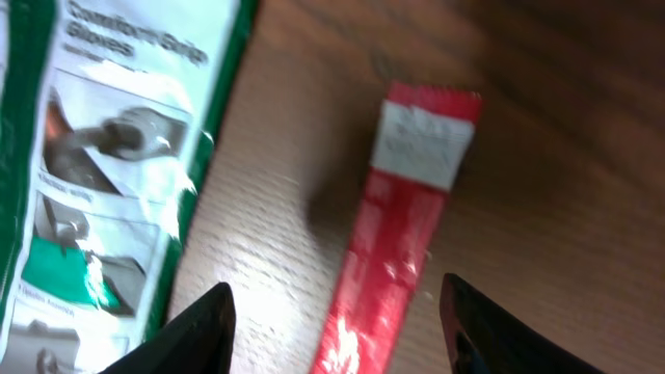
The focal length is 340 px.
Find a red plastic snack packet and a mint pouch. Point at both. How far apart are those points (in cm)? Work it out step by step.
Red plastic snack packet: pixel (430, 114), depth ≈ 12.2 cm
Mint pouch: pixel (121, 65), depth ≈ 12.1 cm
Gap in the image plane ≈ 11.4 cm
Depth gap = 12.2 − 12.1 = 0.1 cm
Straight-line distance = √(gap in the image plane² + depth gap²) = √(11.4² + 0.1²) = 11.4 cm
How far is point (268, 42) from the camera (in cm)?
13.1
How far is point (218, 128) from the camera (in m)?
0.135
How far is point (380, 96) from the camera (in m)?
0.130
